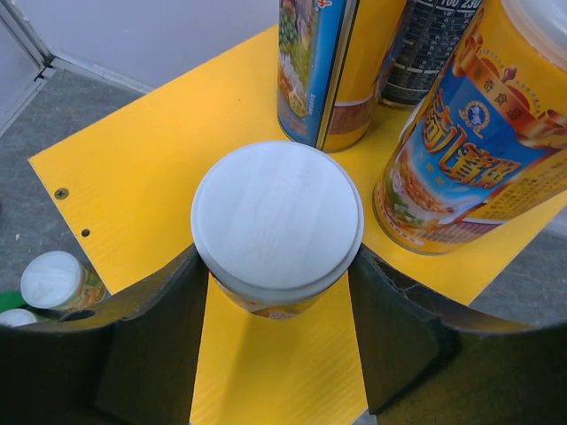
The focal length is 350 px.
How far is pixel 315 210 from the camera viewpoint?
0.409 feet

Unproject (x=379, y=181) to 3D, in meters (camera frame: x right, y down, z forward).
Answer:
(0.056, -0.018, 0.200)

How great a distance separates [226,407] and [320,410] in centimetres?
4.6

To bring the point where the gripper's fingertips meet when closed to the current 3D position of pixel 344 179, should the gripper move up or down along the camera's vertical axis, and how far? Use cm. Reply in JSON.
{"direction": "up", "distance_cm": 2.9}

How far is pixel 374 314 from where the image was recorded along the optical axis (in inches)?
4.18

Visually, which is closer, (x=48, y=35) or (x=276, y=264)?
(x=276, y=264)

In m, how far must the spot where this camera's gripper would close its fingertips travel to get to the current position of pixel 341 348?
0.068

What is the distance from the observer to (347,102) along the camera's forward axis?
0.179 m

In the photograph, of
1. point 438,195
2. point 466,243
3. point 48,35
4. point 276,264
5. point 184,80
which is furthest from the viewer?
point 48,35

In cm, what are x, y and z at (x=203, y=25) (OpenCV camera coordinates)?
(-11.3, -26.6, 48.5)

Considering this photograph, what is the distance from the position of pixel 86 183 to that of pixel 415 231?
0.195 meters

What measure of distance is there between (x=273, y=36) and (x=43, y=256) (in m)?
0.413

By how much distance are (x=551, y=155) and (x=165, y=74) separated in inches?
25.05

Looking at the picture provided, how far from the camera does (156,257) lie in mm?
196

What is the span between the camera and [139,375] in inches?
2.98

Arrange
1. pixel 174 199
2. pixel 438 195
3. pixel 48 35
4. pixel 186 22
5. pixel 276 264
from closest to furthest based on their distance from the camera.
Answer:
pixel 276 264 → pixel 438 195 → pixel 174 199 → pixel 186 22 → pixel 48 35

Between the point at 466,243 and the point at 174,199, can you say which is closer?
the point at 466,243

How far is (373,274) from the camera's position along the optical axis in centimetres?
10.7

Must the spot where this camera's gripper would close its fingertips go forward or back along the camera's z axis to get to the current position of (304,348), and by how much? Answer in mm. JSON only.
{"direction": "forward", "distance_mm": 29}

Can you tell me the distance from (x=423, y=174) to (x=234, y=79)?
0.523 feet

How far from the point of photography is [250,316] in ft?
0.602

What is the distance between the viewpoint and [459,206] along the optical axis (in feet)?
0.485

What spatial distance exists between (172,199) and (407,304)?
6.41 inches

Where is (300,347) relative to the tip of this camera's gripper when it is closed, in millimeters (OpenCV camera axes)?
(11, 53, 29)

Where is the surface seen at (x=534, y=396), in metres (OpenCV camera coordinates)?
(0.032, 0.023, 0.044)

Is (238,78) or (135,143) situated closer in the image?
(135,143)

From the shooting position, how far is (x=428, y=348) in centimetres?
6.7
